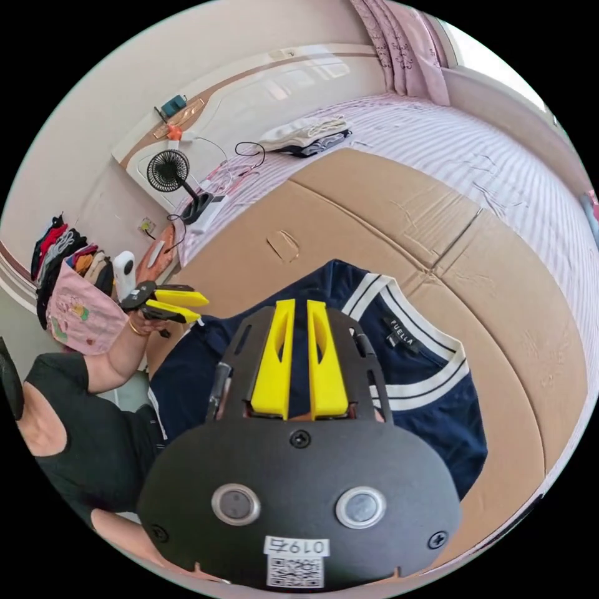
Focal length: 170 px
In camera coordinates, the point at <149, 362> has a depth of 69.1 cm.
In camera coordinates, the point at <435, 345> has a depth of 31.3 cm.
In camera coordinates, the point at <187, 176> has a depth of 83.6 cm.
In camera coordinates, the point at <332, 259> has a depth of 50.5 cm.
In camera coordinates, the point at <228, 306> has a depth of 58.7 cm.
In camera coordinates, the point at <287, 148> has a depth of 87.9 cm.
From the lens, the point at <263, 163> is about 99.2 cm away.
